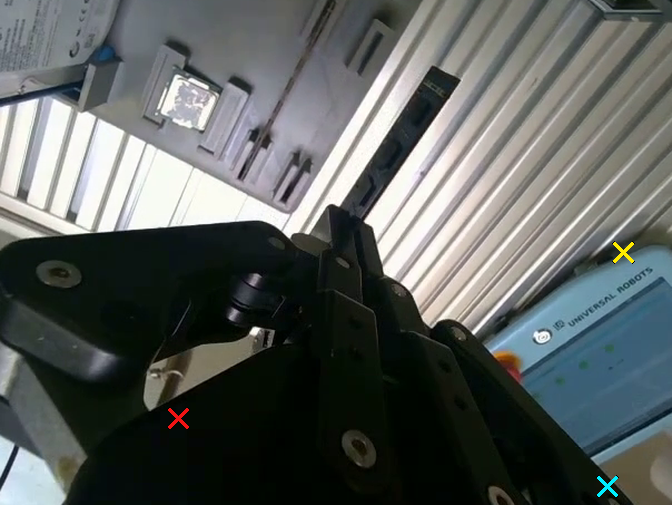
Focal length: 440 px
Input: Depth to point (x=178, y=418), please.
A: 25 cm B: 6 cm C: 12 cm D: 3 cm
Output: B
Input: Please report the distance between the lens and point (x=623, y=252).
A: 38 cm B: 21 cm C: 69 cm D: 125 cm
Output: A
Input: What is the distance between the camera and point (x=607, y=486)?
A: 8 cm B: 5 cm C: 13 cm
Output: A
